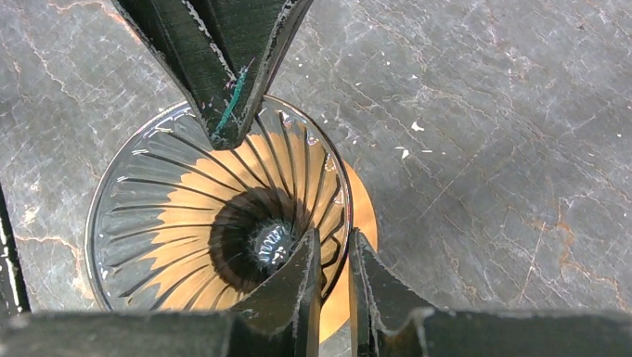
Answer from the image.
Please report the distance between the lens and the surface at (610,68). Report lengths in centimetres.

Roughly 31.2 centimetres.

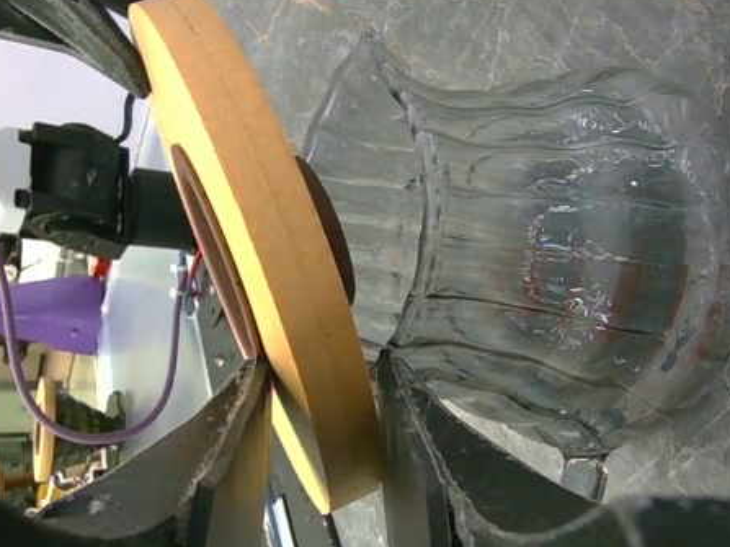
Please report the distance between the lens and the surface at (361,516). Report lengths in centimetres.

Roughly 33.9 centimetres.

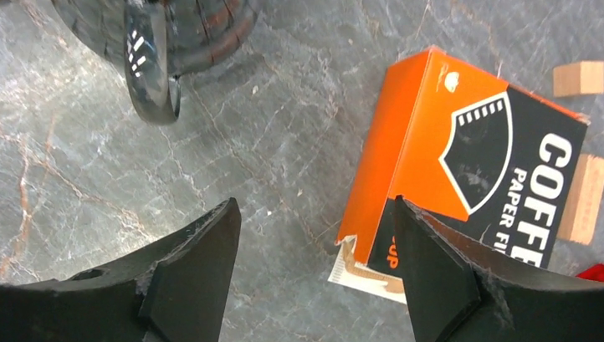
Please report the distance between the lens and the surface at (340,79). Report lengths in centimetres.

Roughly 24.6 centimetres.

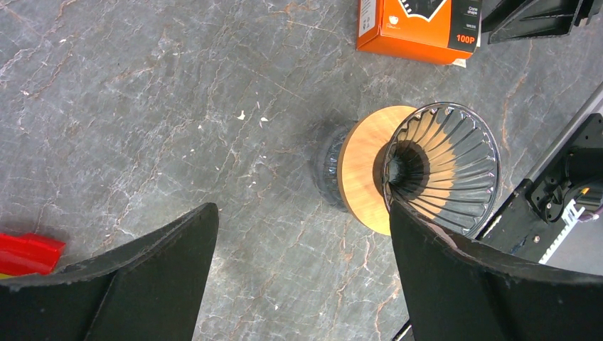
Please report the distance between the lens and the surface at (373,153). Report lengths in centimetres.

Roughly 27.3 centimetres.

